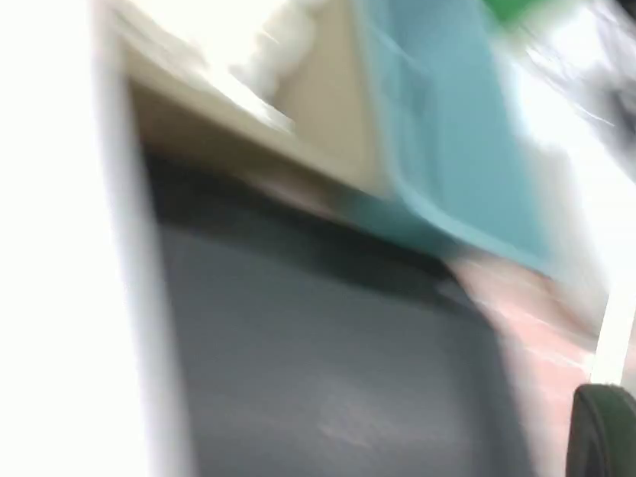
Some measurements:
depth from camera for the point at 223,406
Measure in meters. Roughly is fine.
0.40
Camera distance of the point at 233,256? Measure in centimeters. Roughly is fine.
44
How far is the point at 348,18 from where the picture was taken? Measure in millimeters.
506
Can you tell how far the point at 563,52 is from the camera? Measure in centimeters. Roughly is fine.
93
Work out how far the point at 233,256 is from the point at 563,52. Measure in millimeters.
678
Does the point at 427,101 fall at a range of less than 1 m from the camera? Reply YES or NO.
YES
